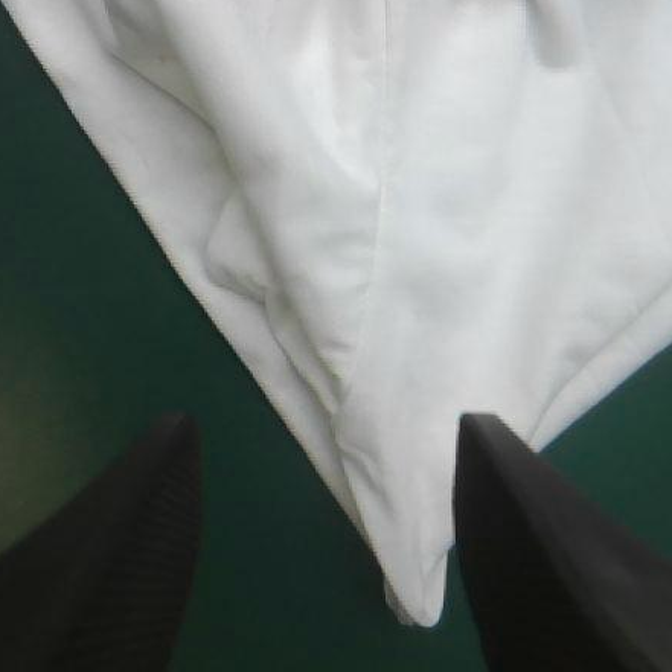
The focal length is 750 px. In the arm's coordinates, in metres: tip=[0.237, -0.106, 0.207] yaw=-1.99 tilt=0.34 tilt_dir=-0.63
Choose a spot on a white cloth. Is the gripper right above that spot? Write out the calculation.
White cloth: at (448, 176)
Going straight down, the gripper lands at: (302, 352)
Error right in the picture ≈ 0.051 m
Error up in the picture ≈ 0.057 m
Picture right, in the arm's axes = (cos(yaw), sin(yaw)) = (cos(-1.99), sin(-1.99)) = (-0.407, -0.913)
Picture up, in the arm's axes = (-sin(yaw), cos(yaw)) = (0.913, -0.407)
Move = error right × picture right + error up × picture up = 0.051 × (-0.407, -0.913) + 0.057 × (0.913, -0.407) = (0.031, -0.070) m
Target = tip + move = (0.237, -0.106) + (0.031, -0.070) = (0.268, -0.176) m
Distance to move = √(0.031² + (-0.070)²) = 0.077 m
Lined up (within 0.02 m)? 0.077 ≥ 0.02, so no
